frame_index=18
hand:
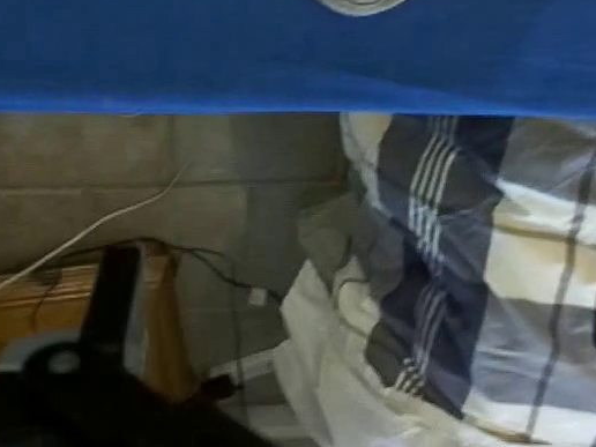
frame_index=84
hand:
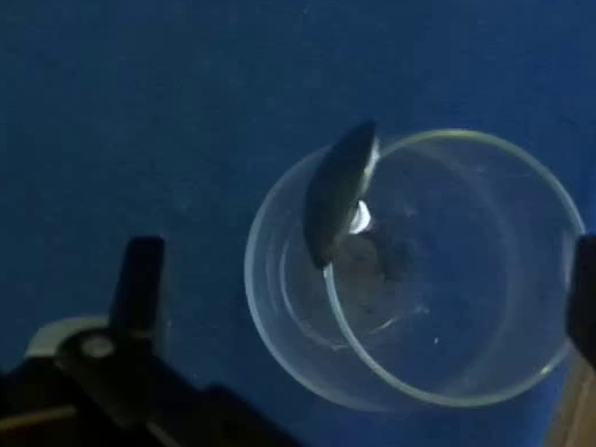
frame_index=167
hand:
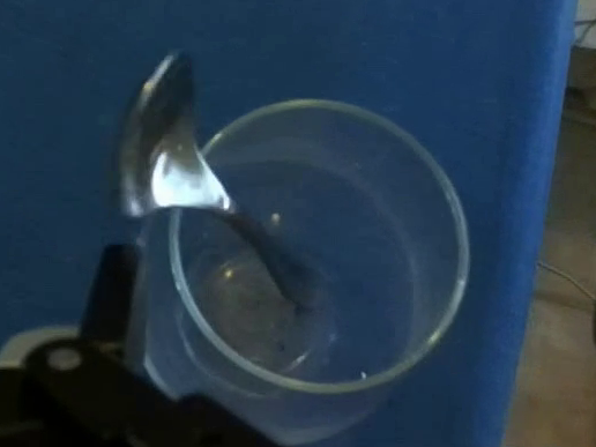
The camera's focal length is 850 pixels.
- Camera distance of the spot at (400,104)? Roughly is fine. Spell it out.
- Thirty-three centimetres
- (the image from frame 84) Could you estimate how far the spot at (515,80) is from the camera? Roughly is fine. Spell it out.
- Thirty-four centimetres
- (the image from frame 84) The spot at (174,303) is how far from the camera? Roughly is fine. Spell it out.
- Thirty centimetres
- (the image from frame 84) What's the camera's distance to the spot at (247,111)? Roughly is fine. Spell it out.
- Thirty-one centimetres
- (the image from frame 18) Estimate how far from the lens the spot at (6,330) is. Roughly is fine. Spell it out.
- One hundred fifty-three centimetres
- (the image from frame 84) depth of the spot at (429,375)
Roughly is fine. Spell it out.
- Thirty centimetres
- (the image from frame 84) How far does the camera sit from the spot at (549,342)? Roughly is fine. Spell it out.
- Twenty-three centimetres
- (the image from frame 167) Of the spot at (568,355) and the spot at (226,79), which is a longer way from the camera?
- The spot at (568,355)
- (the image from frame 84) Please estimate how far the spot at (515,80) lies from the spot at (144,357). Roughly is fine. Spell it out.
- Twenty-six centimetres
